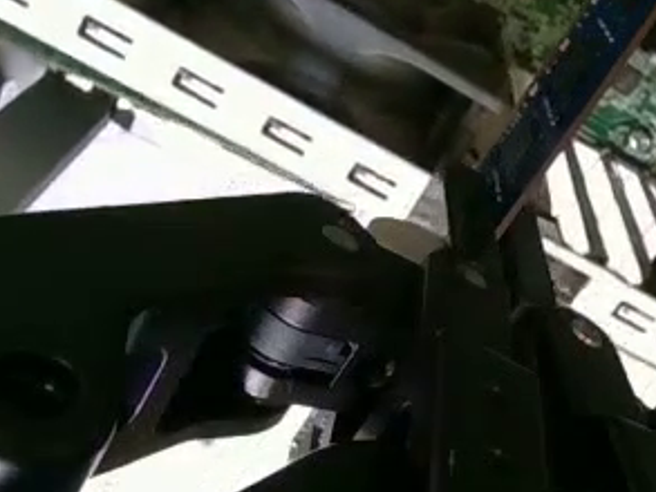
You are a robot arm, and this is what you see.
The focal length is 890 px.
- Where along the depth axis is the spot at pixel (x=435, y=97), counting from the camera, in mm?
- 219 mm
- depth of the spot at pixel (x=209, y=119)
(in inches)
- 8.1 in
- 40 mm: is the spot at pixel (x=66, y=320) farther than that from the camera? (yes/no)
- yes
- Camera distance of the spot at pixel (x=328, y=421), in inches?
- 4.4 in
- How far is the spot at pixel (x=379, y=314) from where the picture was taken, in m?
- 0.109 m
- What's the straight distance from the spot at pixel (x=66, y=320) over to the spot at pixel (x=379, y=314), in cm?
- 4.0 cm
